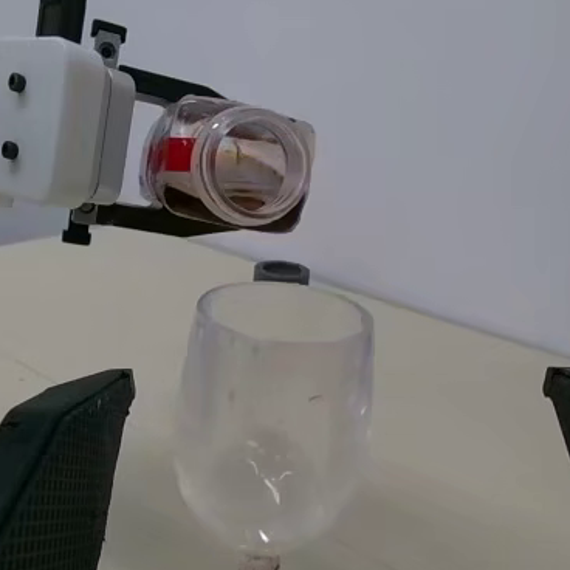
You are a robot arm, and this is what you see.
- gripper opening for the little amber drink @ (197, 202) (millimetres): 41
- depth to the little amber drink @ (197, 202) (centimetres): 20.9
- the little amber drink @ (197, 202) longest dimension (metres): 0.059
